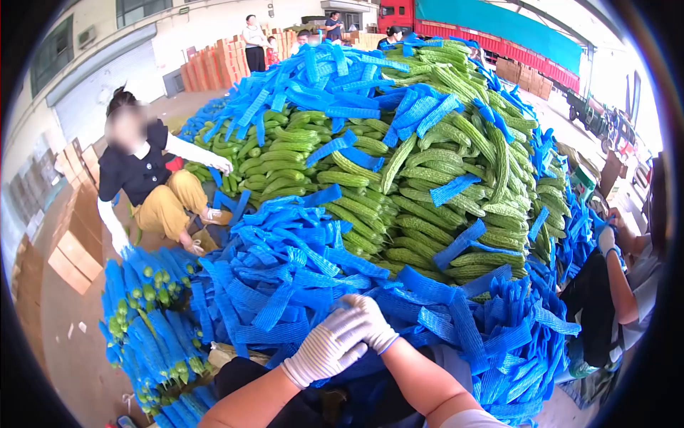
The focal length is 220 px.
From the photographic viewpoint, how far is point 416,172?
755 millimetres

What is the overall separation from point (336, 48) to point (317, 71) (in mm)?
171

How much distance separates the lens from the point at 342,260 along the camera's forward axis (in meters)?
0.705

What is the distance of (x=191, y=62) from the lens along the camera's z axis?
11.859ft

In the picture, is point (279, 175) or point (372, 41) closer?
point (279, 175)

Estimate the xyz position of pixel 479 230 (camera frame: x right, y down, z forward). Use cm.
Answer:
(54.3, 8.6, 67.8)

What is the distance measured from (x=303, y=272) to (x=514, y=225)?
782mm

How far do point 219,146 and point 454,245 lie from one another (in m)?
1.402

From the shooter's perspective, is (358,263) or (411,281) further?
(358,263)

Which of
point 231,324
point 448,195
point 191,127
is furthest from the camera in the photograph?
point 191,127

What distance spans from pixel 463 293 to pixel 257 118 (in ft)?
3.886

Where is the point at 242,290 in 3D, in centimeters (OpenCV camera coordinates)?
(-27.8, 25.7, 60.3)

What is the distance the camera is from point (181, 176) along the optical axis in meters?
0.821

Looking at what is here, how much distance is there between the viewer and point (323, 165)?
943 millimetres

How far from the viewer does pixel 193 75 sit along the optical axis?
3.898 metres

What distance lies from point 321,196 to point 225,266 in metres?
0.469

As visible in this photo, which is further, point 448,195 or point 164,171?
point 164,171

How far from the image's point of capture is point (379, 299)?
612 mm

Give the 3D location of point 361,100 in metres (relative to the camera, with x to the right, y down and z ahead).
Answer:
(0.128, -0.471, 0.883)

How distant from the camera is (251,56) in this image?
2584 millimetres

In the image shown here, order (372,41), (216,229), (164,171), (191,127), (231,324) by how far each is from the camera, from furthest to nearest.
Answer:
(372,41), (191,127), (216,229), (164,171), (231,324)

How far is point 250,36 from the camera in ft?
7.808

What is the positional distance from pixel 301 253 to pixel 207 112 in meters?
2.358
